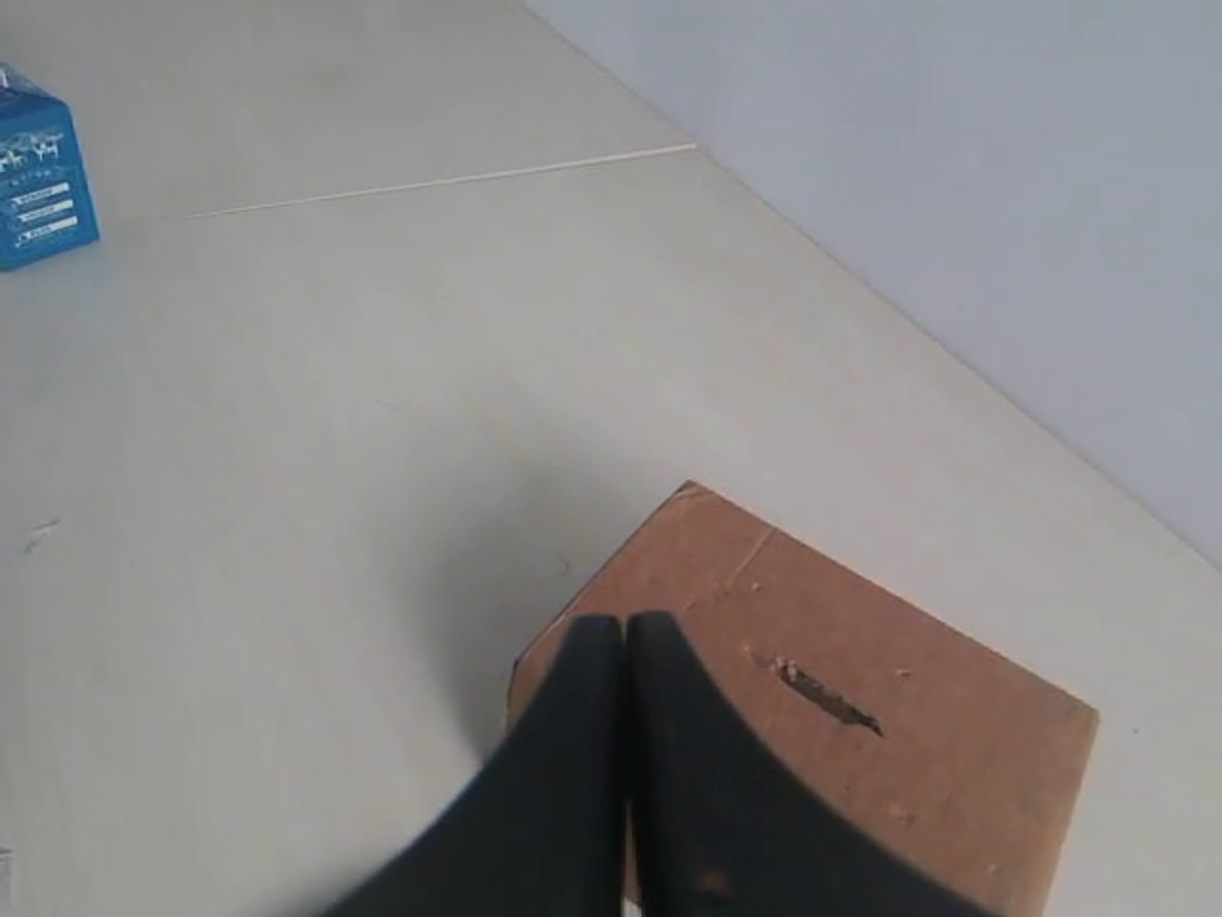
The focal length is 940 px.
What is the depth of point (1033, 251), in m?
0.65
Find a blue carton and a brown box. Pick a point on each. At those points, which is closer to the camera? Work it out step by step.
Blue carton: at (48, 218), depth ≈ 65.6 cm
Brown box: at (957, 763), depth ≈ 34.7 cm
Comparison: 34.7 < 65.6
Closer to the camera: brown box
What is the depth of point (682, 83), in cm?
93.6
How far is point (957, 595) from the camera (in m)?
0.55
